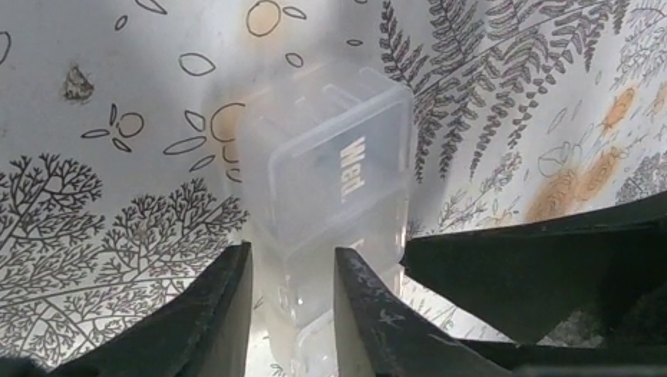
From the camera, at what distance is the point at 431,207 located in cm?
21.7

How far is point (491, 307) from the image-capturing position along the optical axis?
0.20 m

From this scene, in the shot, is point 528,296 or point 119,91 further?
point 528,296

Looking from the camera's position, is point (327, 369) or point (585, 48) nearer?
point (327, 369)

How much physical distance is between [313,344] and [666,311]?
10.0 cm

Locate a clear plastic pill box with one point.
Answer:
(333, 165)

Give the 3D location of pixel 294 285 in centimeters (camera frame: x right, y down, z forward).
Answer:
(-0.9, 2.3, 14.8)

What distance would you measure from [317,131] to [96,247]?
0.176ft

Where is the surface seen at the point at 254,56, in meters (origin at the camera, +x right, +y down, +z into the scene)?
(-0.017, -0.029, 0.133)

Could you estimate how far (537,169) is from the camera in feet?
0.85

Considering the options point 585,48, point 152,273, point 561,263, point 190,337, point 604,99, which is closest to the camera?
point 190,337

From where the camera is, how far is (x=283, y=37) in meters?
0.14

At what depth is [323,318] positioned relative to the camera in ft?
0.54

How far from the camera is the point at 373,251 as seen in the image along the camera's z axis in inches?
6.30

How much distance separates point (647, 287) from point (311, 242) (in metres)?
0.10

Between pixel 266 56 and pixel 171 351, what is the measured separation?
0.07 meters

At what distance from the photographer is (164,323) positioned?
9.2cm

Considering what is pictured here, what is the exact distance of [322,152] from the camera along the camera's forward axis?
127 millimetres
